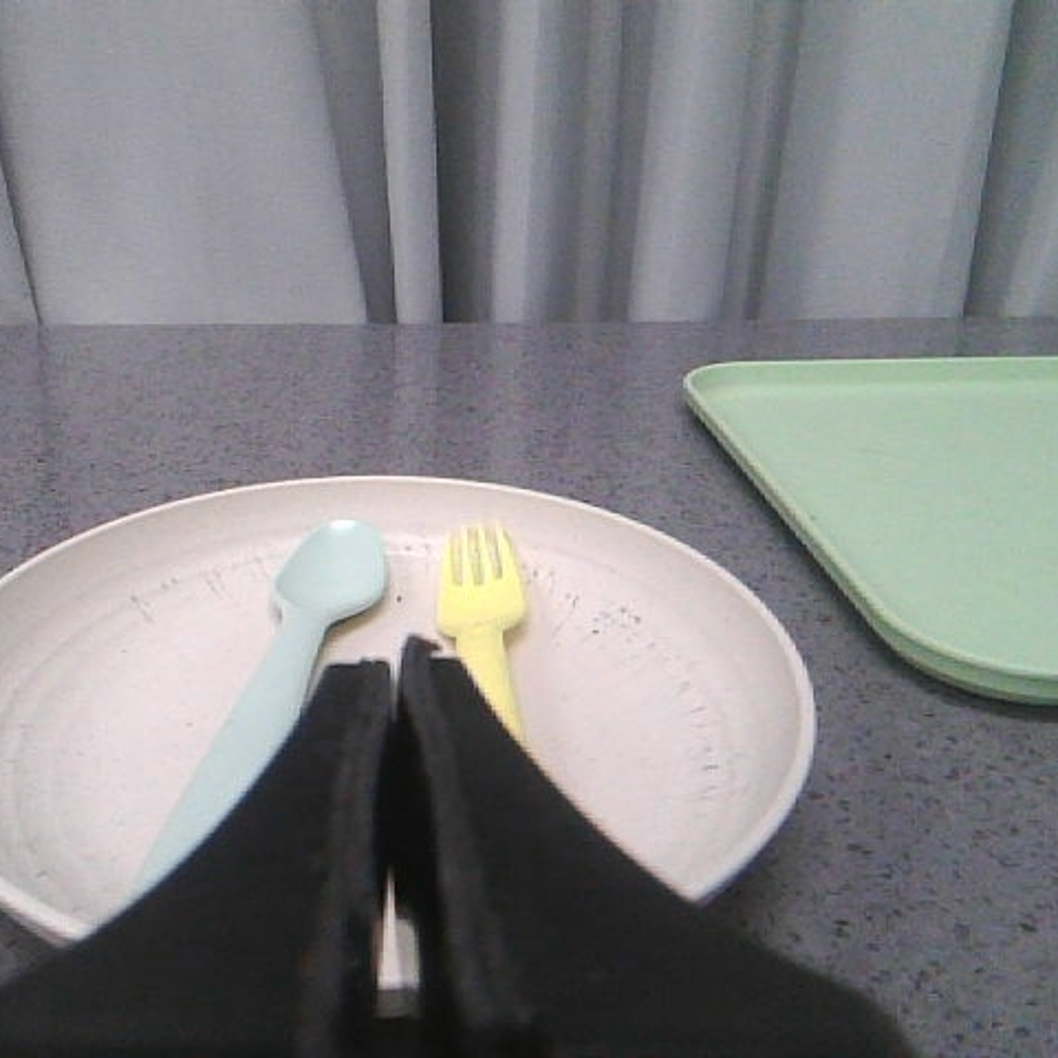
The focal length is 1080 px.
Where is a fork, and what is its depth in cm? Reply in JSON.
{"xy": [479, 620], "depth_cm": 29.7}
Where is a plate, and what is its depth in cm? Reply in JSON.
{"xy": [40, 730], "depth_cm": 26.0}
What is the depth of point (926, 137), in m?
0.601
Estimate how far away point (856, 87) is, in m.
0.601
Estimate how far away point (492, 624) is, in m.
0.294
